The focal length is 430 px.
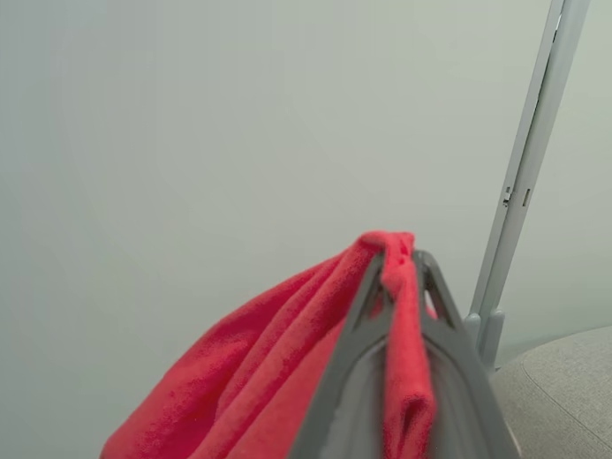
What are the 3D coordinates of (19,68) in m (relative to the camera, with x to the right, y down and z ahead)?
(-0.258, -0.147, 0.440)

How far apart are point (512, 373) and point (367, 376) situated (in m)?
0.533

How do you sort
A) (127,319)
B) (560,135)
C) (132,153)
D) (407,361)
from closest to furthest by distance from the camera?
(407,361) < (132,153) < (127,319) < (560,135)

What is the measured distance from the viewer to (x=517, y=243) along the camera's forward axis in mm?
767

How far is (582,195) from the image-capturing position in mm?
779

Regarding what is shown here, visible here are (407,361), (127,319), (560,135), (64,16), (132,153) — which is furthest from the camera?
(560,135)

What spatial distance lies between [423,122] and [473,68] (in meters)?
0.111

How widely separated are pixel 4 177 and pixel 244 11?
291mm

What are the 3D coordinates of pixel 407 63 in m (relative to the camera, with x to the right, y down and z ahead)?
(0.136, -0.224, 0.565)

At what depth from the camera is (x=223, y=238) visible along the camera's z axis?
0.573 metres

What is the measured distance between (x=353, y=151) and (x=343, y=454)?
55.1 centimetres

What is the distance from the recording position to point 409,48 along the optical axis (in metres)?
0.557

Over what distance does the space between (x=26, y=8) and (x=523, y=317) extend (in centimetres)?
91.1

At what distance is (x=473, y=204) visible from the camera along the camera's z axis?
0.700 metres

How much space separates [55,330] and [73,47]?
31.4 centimetres

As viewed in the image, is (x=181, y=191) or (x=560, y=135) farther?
(x=560, y=135)

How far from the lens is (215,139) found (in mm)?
523

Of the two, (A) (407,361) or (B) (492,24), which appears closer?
(A) (407,361)

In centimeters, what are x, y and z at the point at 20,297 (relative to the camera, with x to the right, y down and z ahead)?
(-30.6, 7.4, 52.1)

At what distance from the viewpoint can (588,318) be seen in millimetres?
932

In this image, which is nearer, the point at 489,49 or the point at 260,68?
the point at 260,68

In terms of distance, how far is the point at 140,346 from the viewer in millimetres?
590

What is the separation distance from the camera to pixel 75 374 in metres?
0.576
